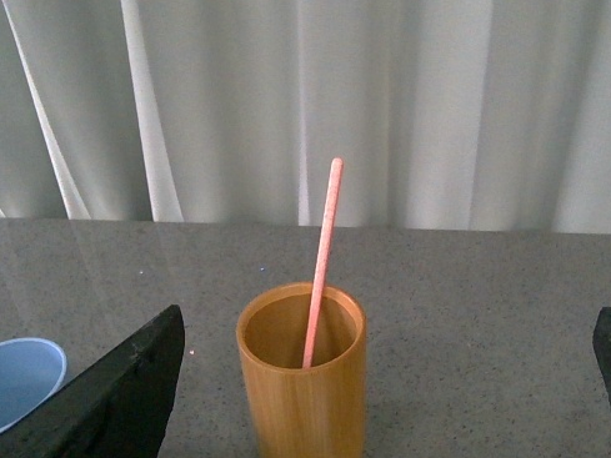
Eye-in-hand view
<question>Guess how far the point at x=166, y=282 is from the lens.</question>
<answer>Approximately 58.3 centimeters.</answer>
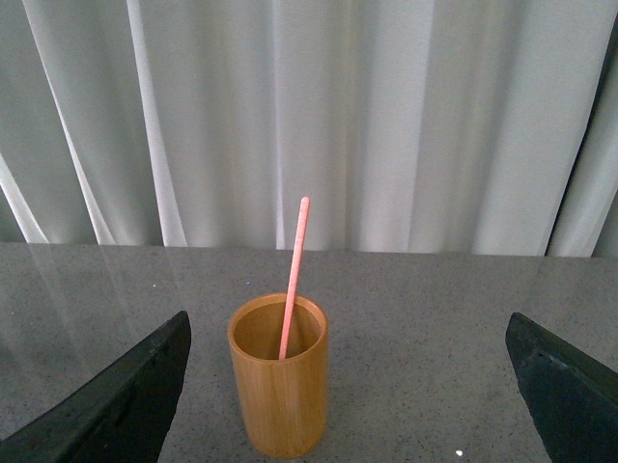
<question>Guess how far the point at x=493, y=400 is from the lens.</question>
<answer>Approximately 39.8 centimeters.</answer>
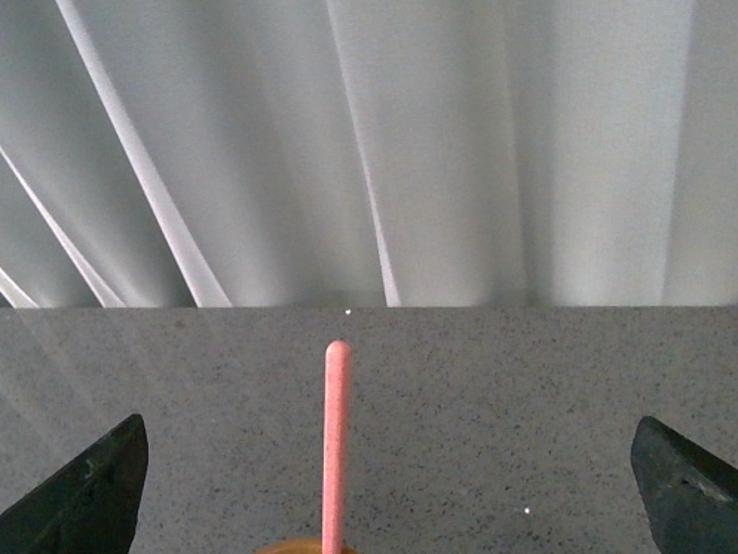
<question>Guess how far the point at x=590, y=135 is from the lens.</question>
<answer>Approximately 39.9 centimeters.</answer>
